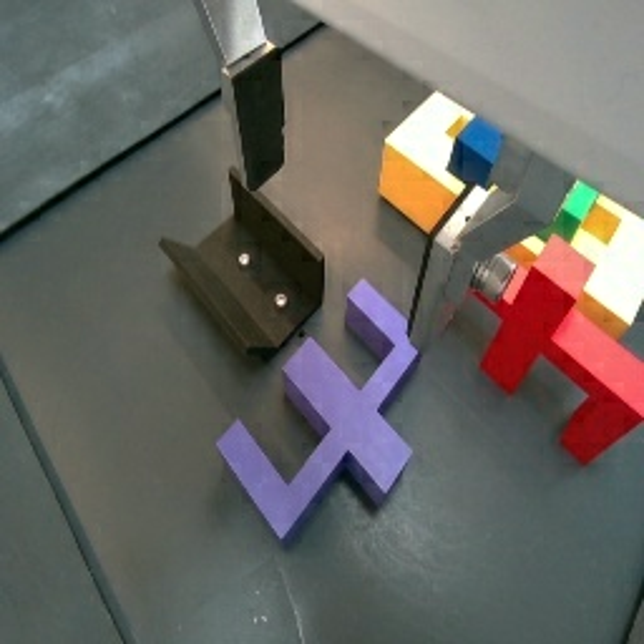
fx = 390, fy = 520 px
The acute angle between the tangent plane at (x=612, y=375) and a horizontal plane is 1°.
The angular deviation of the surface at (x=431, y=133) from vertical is 90°.
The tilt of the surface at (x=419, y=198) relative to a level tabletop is 90°.
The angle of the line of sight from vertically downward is 34°.
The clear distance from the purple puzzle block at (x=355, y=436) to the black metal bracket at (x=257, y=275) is 2.3 centimetres.
